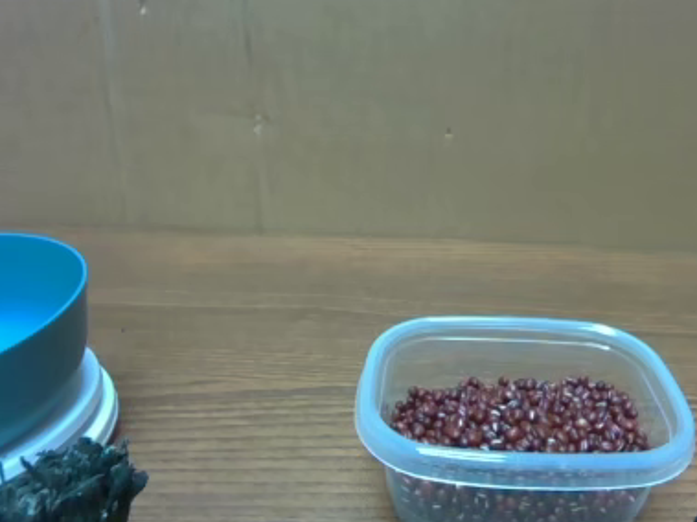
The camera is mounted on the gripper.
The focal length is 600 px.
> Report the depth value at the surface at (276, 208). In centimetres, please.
About 64.6 cm
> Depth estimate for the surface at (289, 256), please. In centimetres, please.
About 59.8 cm
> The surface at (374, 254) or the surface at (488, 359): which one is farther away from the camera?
The surface at (374, 254)
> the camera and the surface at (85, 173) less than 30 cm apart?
Nope
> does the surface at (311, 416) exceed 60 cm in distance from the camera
Nope
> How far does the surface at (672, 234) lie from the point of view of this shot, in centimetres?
About 59.2 cm
